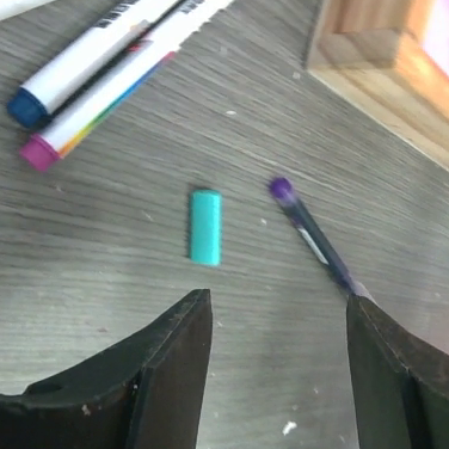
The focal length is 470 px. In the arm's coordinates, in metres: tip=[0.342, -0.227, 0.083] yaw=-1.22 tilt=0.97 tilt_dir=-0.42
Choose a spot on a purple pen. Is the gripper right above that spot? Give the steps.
Purple pen: at (312, 234)
Spot straight below the gripper: (166, 261)
Gap right in the image ≈ 0.080 m
Gap up in the image ≈ 0.001 m
Image right, in the arm's axes = (cos(yaw), sin(yaw)) = (cos(-1.22), sin(-1.22)) = (0.344, -0.939)
Image up, in the arm's axes = (-sin(yaw), cos(yaw)) = (0.939, 0.344)
Move = gap right * image right + gap up * image up = 0.080 * (0.344, -0.939) + 0.001 * (0.939, 0.344) = (0.028, -0.075) m
New position = tip + move = (0.342, -0.227) + (0.028, -0.075) = (0.370, -0.302) m
Distance to move = sqrt(0.028^2 + (-0.075)^2) = 0.080 m
Lined up (within 0.02 m)? 0.080 >= 0.02, so no
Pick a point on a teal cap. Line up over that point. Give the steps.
Teal cap: at (205, 225)
Spot straight below the gripper: (166, 261)
Gap right in the image ≈ 0.014 m
Gap up in the image ≈ 0.015 m
Image right, in the arm's axes = (cos(yaw), sin(yaw)) = (cos(-1.22), sin(-1.22)) = (0.344, -0.939)
Image up, in the arm's axes = (-sin(yaw), cos(yaw)) = (0.939, 0.344)
Move = gap right * image right + gap up * image up = 0.014 * (0.344, -0.939) + 0.015 * (0.939, 0.344) = (0.019, -0.008) m
New position = tip + move = (0.342, -0.227) + (0.019, -0.008) = (0.361, -0.235) m
Distance to move = sqrt(0.019^2 + (-0.008)^2) = 0.021 m
Lined up to begin with (within 0.02 m)? 0.021 >= 0.02, so no
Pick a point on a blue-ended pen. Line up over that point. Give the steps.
Blue-ended pen: at (105, 44)
Spot straight below the gripper: (166, 261)
Gap right in the image ≈ -0.025 m
Gap up in the image ≈ 0.080 m
Image right, in the arm's axes = (cos(yaw), sin(yaw)) = (cos(-1.22), sin(-1.22)) = (0.344, -0.939)
Image up, in the arm's axes = (-sin(yaw), cos(yaw)) = (0.939, 0.344)
Move = gap right * image right + gap up * image up = -0.025 * (0.344, -0.939) + 0.080 * (0.939, 0.344) = (0.067, 0.051) m
New position = tip + move = (0.342, -0.227) + (0.067, 0.051) = (0.409, -0.176) m
Distance to move = sqrt(0.067^2 + 0.051^2) = 0.084 m
Lined up to begin with (within 0.02 m)? 0.084 >= 0.02, so no
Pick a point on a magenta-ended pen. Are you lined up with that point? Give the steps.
Magenta-ended pen: at (129, 81)
Spot straight below the gripper: (166, 261)
Gap right in the image ≈ -0.017 m
Gap up in the image ≈ 0.069 m
Image right, in the arm's axes = (cos(yaw), sin(yaw)) = (cos(-1.22), sin(-1.22)) = (0.344, -0.939)
Image up, in the arm's axes = (-sin(yaw), cos(yaw)) = (0.939, 0.344)
Move = gap right * image right + gap up * image up = -0.017 * (0.344, -0.939) + 0.069 * (0.939, 0.344) = (0.059, 0.040) m
New position = tip + move = (0.342, -0.227) + (0.059, 0.040) = (0.401, -0.187) m
Distance to move = sqrt(0.059^2 + 0.040^2) = 0.071 m
Lined up (within 0.02 m)? 0.071 >= 0.02, so no
